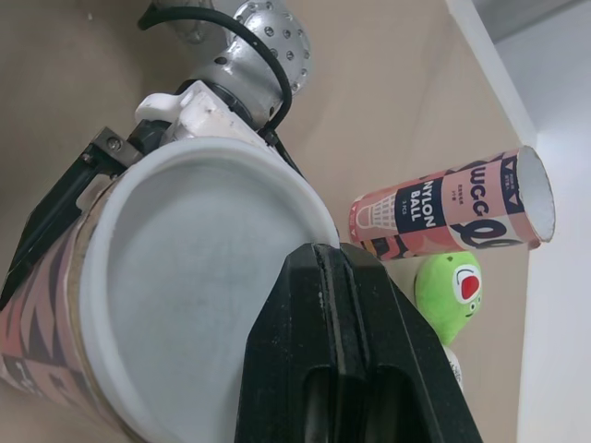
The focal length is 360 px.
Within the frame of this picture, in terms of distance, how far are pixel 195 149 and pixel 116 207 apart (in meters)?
0.022

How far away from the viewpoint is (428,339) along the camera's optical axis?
6.4 cm

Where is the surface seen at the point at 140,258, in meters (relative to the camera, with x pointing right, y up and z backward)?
(-0.035, -0.008, -0.082)

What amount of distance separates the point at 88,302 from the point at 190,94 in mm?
122

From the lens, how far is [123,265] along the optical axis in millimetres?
78

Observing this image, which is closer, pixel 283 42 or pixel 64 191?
pixel 64 191

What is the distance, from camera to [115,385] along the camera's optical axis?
0.200 ft

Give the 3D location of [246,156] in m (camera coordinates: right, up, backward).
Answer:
(-0.013, 0.016, -0.090)

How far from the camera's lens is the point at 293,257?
0.284ft

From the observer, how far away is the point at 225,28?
176mm

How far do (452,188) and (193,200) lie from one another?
21.8cm

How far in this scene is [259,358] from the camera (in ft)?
0.197

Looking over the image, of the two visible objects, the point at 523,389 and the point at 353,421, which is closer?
the point at 353,421

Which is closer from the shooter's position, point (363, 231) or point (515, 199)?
point (515, 199)

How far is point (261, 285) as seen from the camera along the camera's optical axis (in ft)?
0.337

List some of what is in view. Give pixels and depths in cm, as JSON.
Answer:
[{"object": "white lid", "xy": [204, 278], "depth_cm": 9.3}]

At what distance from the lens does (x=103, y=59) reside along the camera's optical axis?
0.700 feet

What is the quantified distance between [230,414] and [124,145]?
12.3 cm
